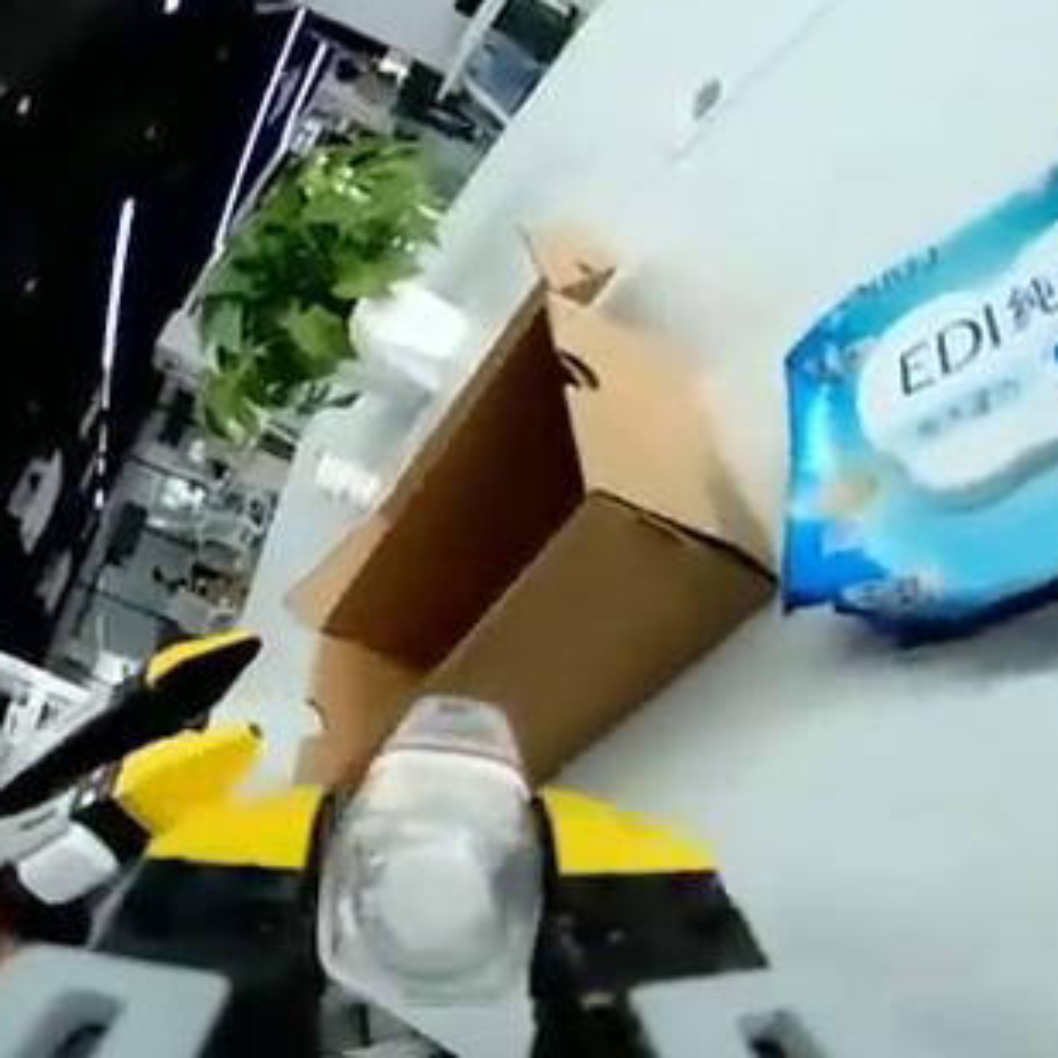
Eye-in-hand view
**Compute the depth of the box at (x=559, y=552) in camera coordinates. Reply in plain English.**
The depth of the box at (x=559, y=552) is 23.2 centimetres.

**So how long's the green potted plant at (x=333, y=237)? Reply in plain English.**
End to end, the green potted plant at (x=333, y=237) spans about 39.5 centimetres.

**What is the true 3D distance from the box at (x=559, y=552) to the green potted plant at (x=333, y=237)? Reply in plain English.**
The direct distance between the box at (x=559, y=552) and the green potted plant at (x=333, y=237) works out to 57.9 centimetres.

